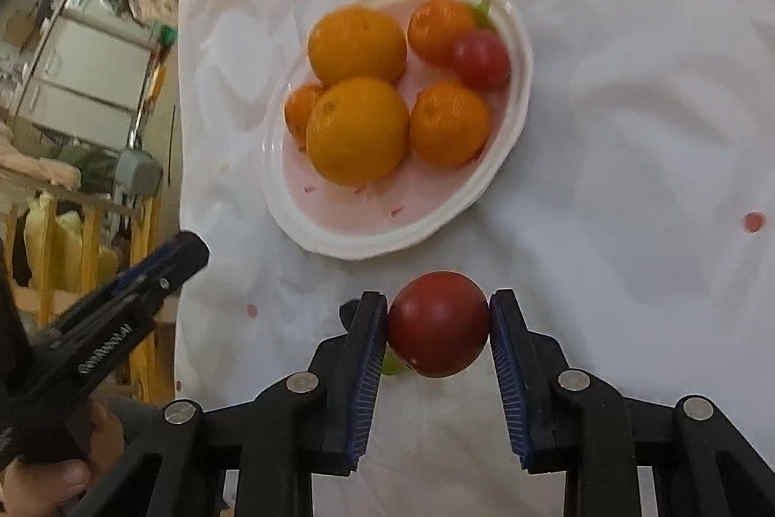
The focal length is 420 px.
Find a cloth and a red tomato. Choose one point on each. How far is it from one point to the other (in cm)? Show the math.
Cloth: pixel (761, 17), depth ≈ 14.8 cm
Red tomato: pixel (437, 320), depth ≈ 11.6 cm
Gap in the image plane ≈ 20.5 cm
Depth gap = 14.8 − 11.6 = 3.2 cm
Straight-line distance = √(gap in the image plane² + depth gap²) = √(20.5² + 3.2²) = 20.7 cm
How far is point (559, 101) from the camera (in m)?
0.204
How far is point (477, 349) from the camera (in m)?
0.119
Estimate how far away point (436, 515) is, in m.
0.170
